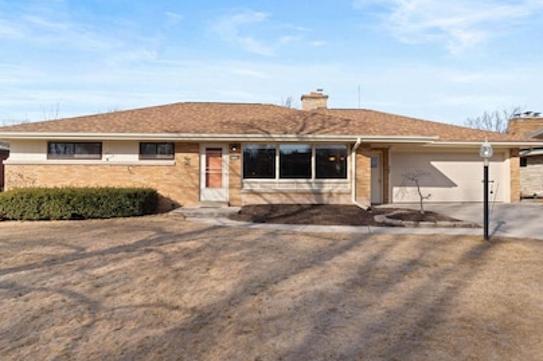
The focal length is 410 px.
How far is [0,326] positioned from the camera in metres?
4.26

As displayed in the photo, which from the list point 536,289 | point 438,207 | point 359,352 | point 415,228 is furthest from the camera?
point 438,207

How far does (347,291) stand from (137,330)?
2588mm

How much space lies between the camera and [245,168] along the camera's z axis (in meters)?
14.4

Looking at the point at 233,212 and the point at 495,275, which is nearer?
the point at 495,275

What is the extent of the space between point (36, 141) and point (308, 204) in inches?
373

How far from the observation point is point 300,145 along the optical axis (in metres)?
14.4

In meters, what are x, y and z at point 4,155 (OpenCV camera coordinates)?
(-15.39, -1.49, 23.87)

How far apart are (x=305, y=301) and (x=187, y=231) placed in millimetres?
5303

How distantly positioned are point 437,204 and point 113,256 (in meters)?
12.9

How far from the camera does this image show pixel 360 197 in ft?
47.5

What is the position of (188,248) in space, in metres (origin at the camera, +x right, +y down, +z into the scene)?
(-1.52, 1.26, 7.65)

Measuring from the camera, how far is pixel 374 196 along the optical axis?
16.3m

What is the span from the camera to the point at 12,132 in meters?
13.5

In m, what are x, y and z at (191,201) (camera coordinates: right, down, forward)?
(-2.75, 0.74, 14.29)

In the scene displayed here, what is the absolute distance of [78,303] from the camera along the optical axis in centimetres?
483

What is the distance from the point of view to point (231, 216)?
12262 millimetres

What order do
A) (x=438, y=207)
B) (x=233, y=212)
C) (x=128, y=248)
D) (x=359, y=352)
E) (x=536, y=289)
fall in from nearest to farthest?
(x=359, y=352)
(x=536, y=289)
(x=128, y=248)
(x=233, y=212)
(x=438, y=207)

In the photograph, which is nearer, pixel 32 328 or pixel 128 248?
pixel 32 328

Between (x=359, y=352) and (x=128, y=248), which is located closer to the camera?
(x=359, y=352)

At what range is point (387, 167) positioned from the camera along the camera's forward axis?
1630cm

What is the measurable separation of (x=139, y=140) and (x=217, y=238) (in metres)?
6.64

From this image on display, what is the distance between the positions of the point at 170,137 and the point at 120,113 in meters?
3.56
